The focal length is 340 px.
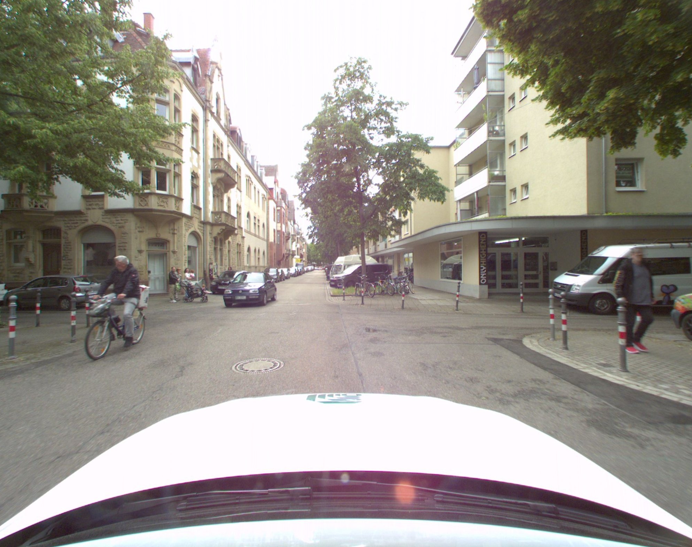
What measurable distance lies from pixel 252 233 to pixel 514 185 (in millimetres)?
26713

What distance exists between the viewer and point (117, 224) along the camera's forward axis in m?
16.9

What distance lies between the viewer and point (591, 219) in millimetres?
13467

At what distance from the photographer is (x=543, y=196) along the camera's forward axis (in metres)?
17.7

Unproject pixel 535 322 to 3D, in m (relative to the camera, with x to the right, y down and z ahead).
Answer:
(4.95, 1.27, 9.21)

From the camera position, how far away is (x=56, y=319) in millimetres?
10366

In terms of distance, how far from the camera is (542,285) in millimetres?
17408

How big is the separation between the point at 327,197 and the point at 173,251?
10076 mm

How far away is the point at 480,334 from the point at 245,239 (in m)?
30.2

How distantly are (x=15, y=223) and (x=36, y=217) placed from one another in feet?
5.55

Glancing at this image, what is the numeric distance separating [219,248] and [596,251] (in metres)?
22.3

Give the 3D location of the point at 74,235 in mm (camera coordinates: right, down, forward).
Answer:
(-14475, -1967, 17244)

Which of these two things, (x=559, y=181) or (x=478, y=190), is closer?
(x=559, y=181)

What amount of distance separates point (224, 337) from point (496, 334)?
572 centimetres

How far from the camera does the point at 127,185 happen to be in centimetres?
969

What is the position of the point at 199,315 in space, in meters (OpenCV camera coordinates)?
(-4.83, 1.34, 10.88)

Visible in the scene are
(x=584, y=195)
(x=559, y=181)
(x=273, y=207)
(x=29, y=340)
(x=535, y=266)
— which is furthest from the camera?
(x=273, y=207)

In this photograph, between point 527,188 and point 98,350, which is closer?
point 98,350

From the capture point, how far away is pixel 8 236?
17714mm

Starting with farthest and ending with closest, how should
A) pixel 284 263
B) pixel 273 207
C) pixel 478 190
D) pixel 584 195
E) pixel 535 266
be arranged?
1. pixel 284 263
2. pixel 273 207
3. pixel 478 190
4. pixel 535 266
5. pixel 584 195

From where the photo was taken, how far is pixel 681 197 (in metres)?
15.1

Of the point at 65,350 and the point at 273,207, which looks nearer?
the point at 65,350

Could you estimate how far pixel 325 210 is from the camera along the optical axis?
77.0ft
